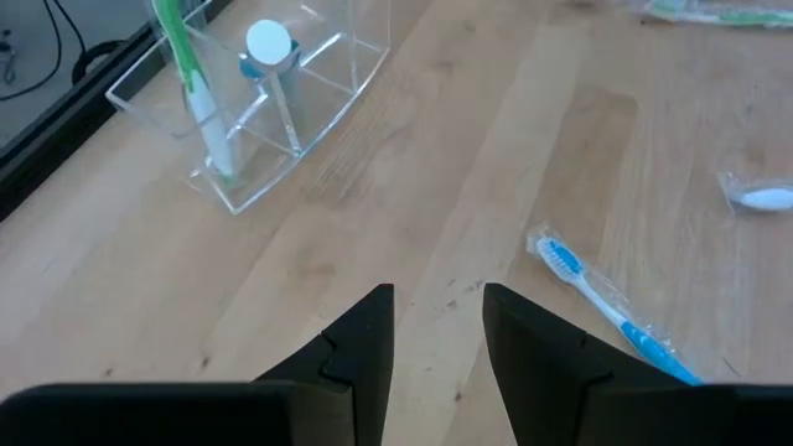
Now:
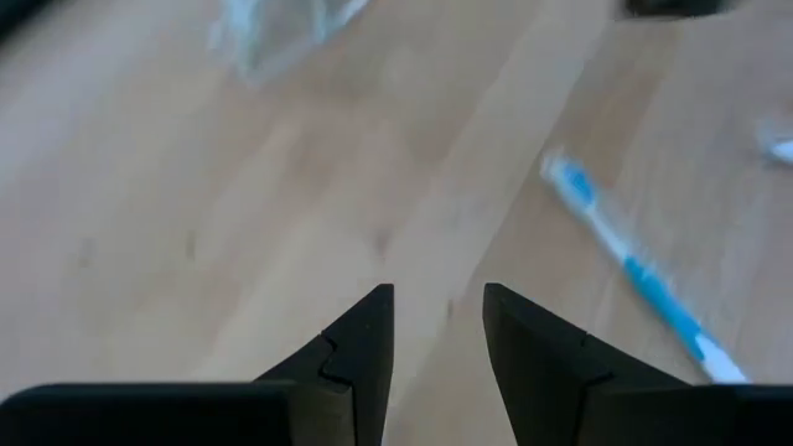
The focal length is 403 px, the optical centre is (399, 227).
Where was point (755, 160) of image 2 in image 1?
[727, 211]
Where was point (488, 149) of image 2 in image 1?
[475, 233]
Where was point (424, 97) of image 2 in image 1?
[410, 192]
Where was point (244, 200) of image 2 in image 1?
[253, 309]
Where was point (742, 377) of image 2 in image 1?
hidden
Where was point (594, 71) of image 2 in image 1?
[563, 148]
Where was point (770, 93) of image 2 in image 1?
[727, 148]
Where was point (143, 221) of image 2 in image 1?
[160, 341]
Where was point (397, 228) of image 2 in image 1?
[398, 320]
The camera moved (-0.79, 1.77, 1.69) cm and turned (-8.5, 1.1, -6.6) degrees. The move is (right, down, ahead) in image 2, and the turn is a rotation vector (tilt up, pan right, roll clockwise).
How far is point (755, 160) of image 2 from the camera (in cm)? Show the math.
Match in image 1: (727, 211)
Lens distortion: small
Without the rotation = (727, 211) rotated by (8.5, -1.1, 6.6) degrees = (721, 189)
Shift in x = 721 - 755 = -34 px
Pixels from centre = 721 - 399 = 322 px
Depth = (focal length × move right - pixels from centre × move ahead) / shift = (403 × (-0.79) - 322 × 1.69) / (-34) = (-318.37 - 544.18) / (-34) = -862.55 / (-34) = 25.4 cm
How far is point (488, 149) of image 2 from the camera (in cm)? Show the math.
Match in image 1: (475, 233)
Lens distortion: small
Without the rotation = (475, 233) rotated by (8.5, -1.1, 6.6) degrees = (470, 181)
Shift in y = 181 - 149 = 32 px
Pixels from centre = 181 - 227 = -46 px
Depth = (focal length × move down - pixels from centre × move ahead) / shift = (403 × 1.77 - (-46) × 1.69) / 32 = (713.31 - (-77.74)) / 32 = 791.05 / 32 = 24.7 cm
